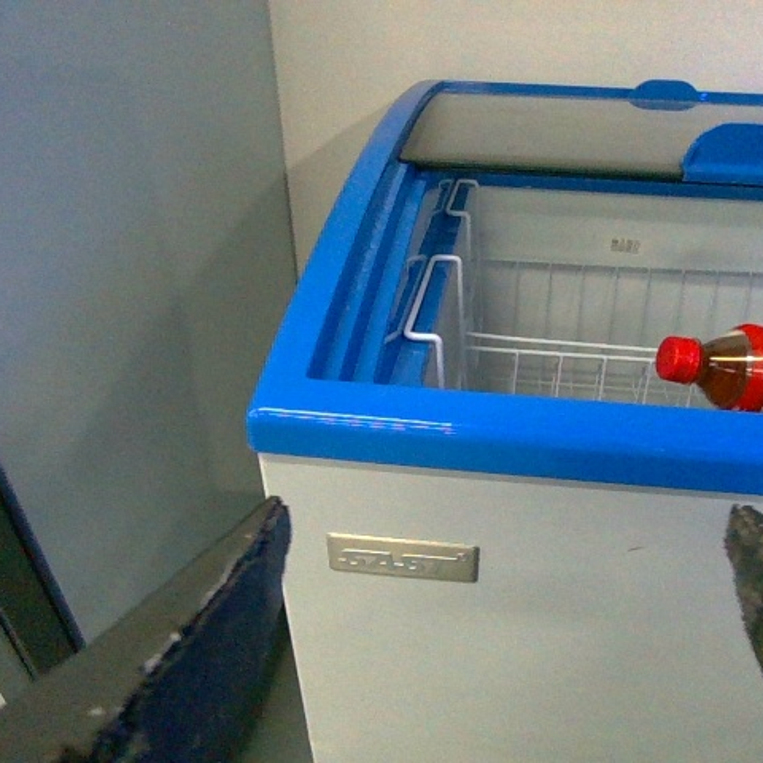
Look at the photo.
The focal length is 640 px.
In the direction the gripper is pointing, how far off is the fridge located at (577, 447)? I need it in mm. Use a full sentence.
Along where the gripper points, the separation between its tips and the fridge located at (577, 447) is 124 millimetres.
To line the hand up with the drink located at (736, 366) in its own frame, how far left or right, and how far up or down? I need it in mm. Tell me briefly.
It's 162 millimetres to the right and 105 millimetres down.
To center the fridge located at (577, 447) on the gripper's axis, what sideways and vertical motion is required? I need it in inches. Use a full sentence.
It's 1.6 inches to the right and 2.8 inches down in the gripper's frame.
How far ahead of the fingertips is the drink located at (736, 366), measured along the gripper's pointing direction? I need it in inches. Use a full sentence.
The forward offset of the drink located at (736, 366) from the gripper's fingertips along the approach axis is 10.0 inches.
